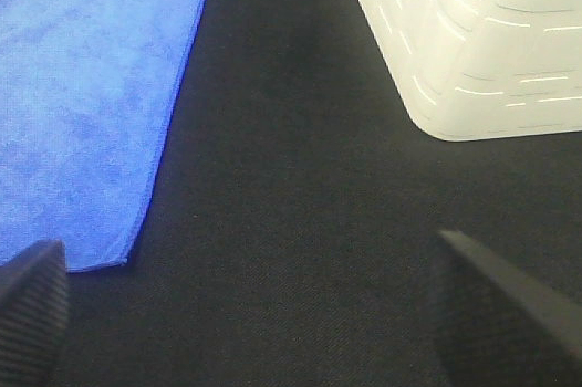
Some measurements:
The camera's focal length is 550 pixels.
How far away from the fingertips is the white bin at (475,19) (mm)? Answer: ~287 millimetres.
